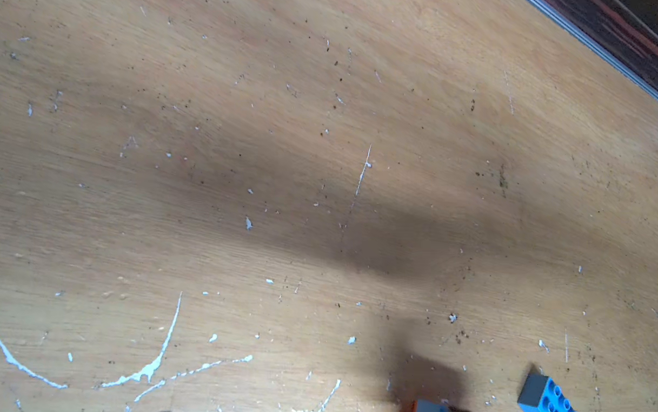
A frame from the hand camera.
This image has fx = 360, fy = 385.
i need the depth for the point at (632, 249)
(in inches) A rough figure will do.
Looks like 20 in.
how far behind the point at (5, 354), depth-wise, is the point at (522, 129)? (in inches) A rough figure will do.
11 in.
The point at (495, 40) or the point at (100, 170): which one is nearer the camera?
The closer one is the point at (100, 170).
Depth estimate for the point at (537, 115), please. (in inches) A rough figure will do.
Maybe 18 in.
Distance, the point at (537, 115) to the point at (100, 170)? (in inches) A rough figure will do.
Straight line: 18 in.
Give me the direct distance from the point at (5, 354) to the point at (632, 249). (in inches) A rough figure will do.
roughly 26 in
what is distance of the point at (607, 337) to the camera
(in inches) A rough figure will do.
It's about 17 in away.
